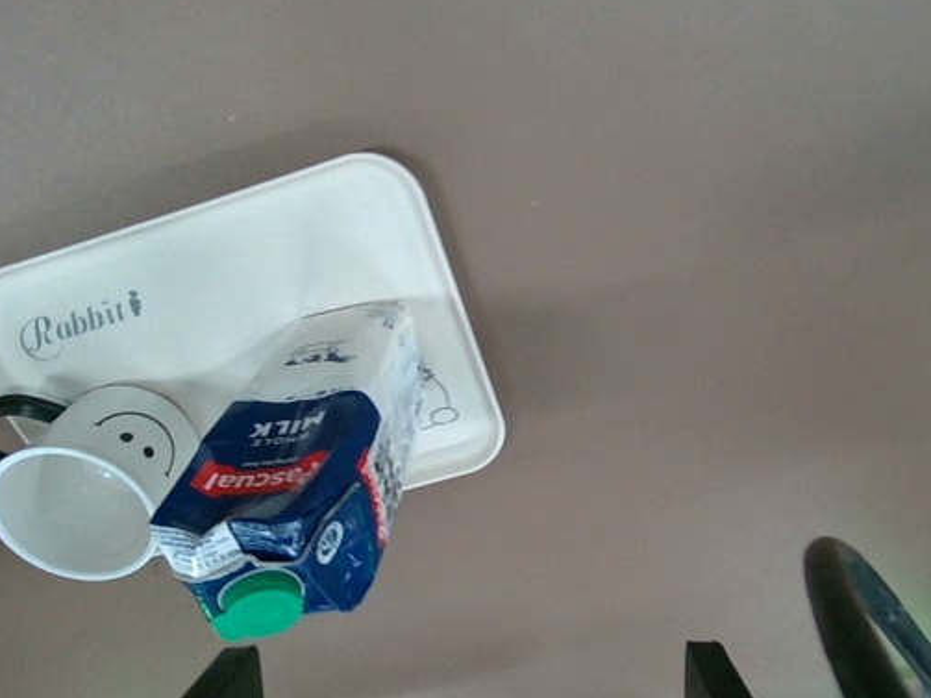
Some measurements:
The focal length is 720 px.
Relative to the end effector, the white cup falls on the left.
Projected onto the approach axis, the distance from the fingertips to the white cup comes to 0.280 m.
